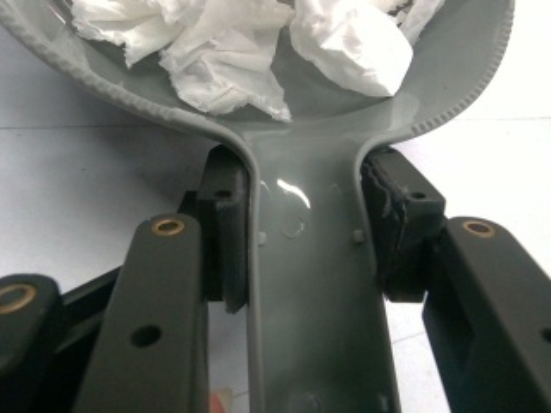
Is it the surface at column 538, row 174 or the paper seen at column 231, row 52 that's closer to the camera?
paper seen at column 231, row 52

By how much does the camera's distance to the surface at column 379, row 167 exceed its distance to the surface at column 472, row 302? (Unit: cm)
3.0

At what distance from the camera does the surface at column 383, row 327 appear? (Unit: cm)
8.0

What distance is there between the surface at column 472, row 302 and the paper seen at column 231, row 52? (Unit: cm)
9.0

Need the closer of the surface at column 252, row 166 and the surface at column 99, row 298 to the camera.
surface at column 99, row 298

Looking at this photo, what's the depth of the surface at column 293, row 358? (Unit: cm)
7.6

